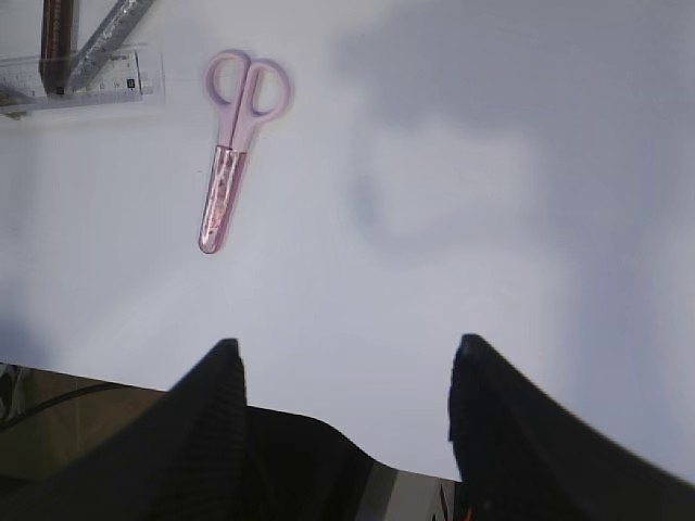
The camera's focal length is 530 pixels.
Query: Where does the ruler located at column 128, row 78 sit, left or right, with respect to the gripper?
Result: left
Query: Where does the pink scissors sit, left or right, with respect to the gripper?
Result: left
Query: How much more must the gripper move forward for its fingers to be level with the ruler located at column 128, row 78 (inches)? Number only.
Result: 9.2
Query: Distance from the jaw tips to the pink scissors along the approach axis (inches)? Number only.
Result: 8.6
